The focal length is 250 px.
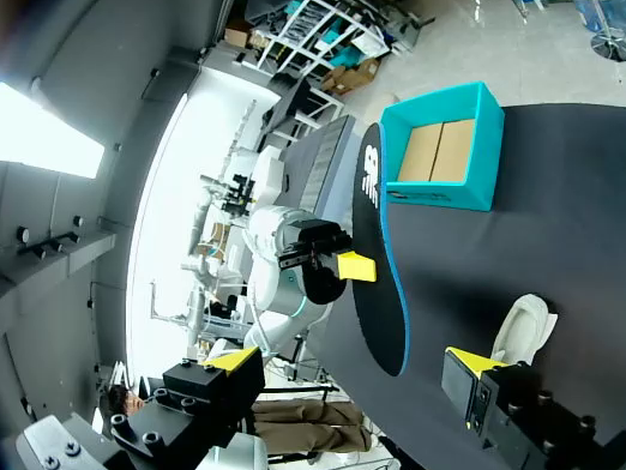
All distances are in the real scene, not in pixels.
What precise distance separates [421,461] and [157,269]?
493.4 centimetres

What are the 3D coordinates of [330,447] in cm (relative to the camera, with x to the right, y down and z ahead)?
(4.8, 134.3, 118.3)

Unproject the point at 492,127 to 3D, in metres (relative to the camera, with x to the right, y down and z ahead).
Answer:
(0.402, -0.269, 0.442)

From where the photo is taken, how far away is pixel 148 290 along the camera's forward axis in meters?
1.713

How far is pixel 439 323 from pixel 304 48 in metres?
4.170

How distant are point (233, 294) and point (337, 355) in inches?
150.89

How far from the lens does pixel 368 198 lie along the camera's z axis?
8.88 inches

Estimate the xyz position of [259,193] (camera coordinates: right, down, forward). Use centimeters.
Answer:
(-43.6, -33.6, 199.7)

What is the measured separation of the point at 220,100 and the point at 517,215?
496.9cm

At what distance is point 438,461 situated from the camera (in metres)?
0.356

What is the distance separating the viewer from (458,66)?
1651 millimetres

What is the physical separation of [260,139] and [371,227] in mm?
4512

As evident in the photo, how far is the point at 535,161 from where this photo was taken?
0.384 m

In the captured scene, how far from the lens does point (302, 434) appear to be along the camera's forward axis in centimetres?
116.3

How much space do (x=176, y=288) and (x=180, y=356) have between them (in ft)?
5.127

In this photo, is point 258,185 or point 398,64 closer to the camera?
point 258,185

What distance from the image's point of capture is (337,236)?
1.064 feet

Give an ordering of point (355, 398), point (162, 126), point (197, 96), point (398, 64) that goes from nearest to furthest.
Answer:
1. point (355, 398)
2. point (398, 64)
3. point (162, 126)
4. point (197, 96)

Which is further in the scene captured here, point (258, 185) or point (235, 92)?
point (235, 92)

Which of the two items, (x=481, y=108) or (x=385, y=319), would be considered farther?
(x=481, y=108)

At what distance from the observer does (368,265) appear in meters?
0.235

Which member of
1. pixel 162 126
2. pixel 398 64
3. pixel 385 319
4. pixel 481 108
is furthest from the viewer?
pixel 162 126

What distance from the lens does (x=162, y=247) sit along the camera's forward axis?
13.495 feet
